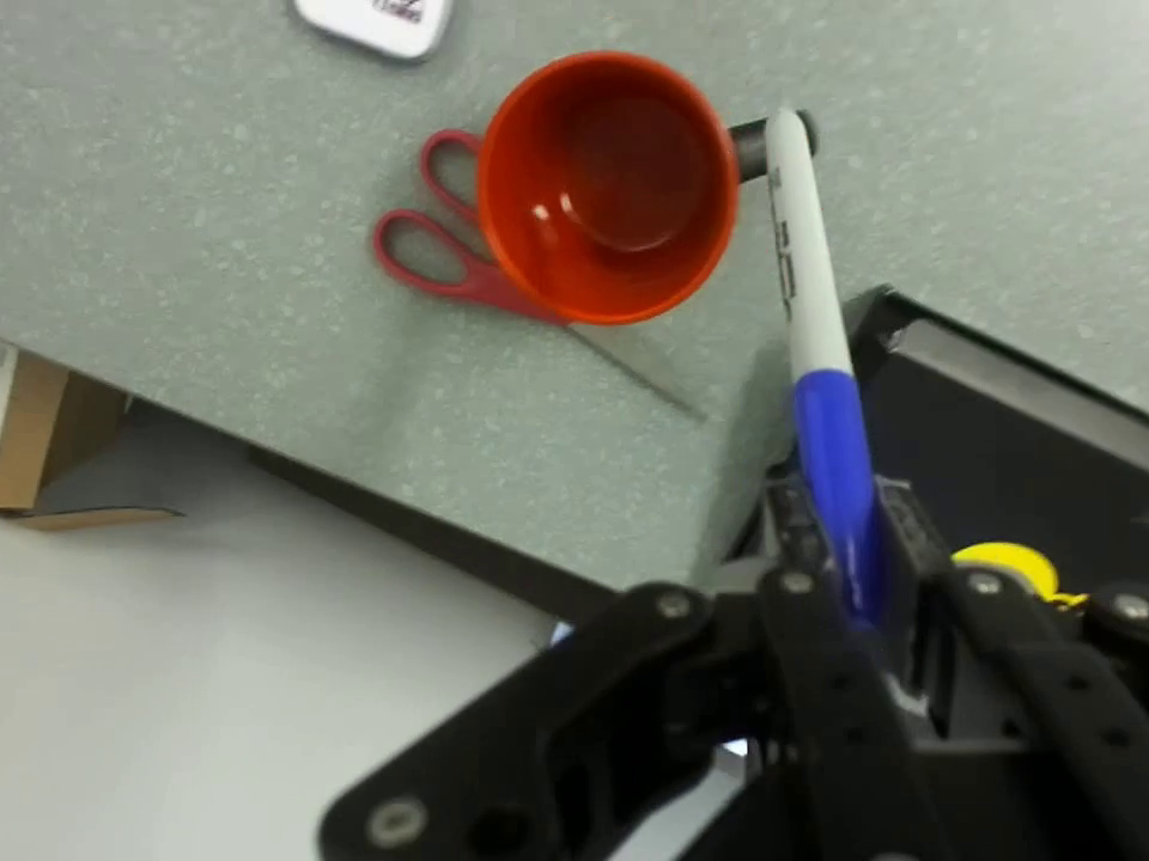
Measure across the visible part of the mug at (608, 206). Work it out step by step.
Physical span ≈ 8.8 cm
Endpoints: (608, 52), (608, 324)
Span in the image = 324 − 52 = 272 px
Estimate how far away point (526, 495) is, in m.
0.434
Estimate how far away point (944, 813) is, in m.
0.085
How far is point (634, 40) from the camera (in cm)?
35.5
